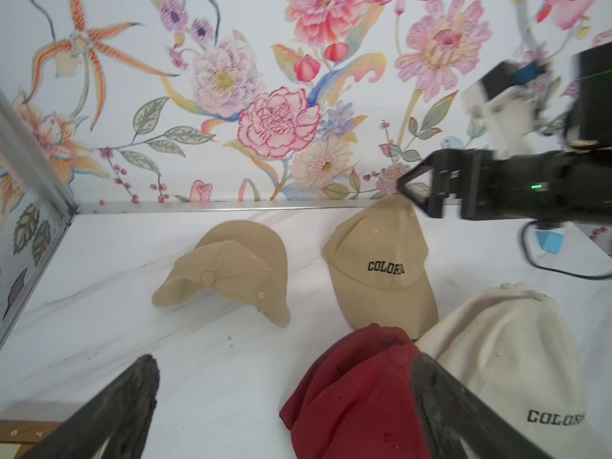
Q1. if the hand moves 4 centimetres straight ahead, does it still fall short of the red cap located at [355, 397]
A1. Yes.

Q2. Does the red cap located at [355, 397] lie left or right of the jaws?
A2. Right.

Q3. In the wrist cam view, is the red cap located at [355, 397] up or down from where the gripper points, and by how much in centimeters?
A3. Down: 16.3 centimetres.

